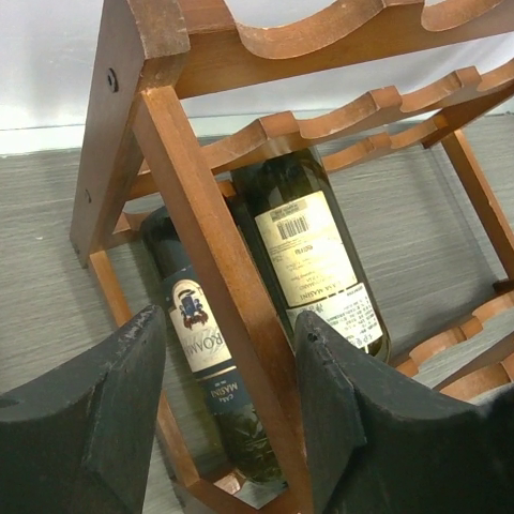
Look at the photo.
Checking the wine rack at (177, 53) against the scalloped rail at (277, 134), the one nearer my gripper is the wine rack.
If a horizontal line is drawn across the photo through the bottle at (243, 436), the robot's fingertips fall above it.
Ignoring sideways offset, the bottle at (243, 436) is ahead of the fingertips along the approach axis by 2.5 cm.
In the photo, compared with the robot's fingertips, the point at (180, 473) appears lower.
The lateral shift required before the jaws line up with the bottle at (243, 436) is 0.8 cm right.
